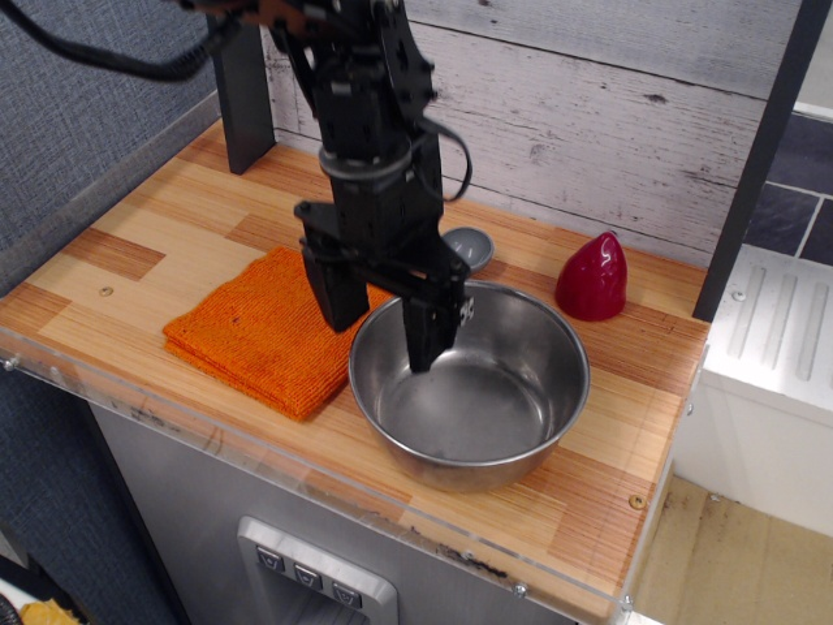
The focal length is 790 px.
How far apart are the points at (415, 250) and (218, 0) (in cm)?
15.4
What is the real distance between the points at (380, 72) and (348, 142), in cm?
3.1
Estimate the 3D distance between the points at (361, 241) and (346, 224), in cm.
1.0
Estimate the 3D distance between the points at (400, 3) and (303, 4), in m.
0.051
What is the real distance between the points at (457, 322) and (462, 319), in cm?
0.3
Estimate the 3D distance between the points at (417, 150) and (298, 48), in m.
0.066
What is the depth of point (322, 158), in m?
0.334
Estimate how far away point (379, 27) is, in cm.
28.5
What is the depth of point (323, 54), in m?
0.330
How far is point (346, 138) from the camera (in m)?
0.323
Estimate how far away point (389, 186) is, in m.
0.338
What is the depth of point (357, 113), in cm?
31.3
